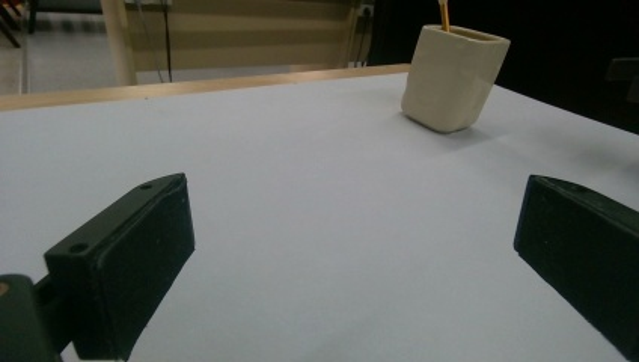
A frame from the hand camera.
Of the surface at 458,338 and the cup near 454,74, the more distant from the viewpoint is the cup near 454,74.
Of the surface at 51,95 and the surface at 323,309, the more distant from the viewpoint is the surface at 51,95.
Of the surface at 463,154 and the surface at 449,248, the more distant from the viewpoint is the surface at 463,154.
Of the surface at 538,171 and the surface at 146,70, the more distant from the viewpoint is the surface at 146,70.
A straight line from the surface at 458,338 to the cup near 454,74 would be 27.9 cm long.
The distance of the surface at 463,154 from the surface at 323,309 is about 26.1 cm.
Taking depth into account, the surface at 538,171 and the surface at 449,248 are 19.6 cm apart.
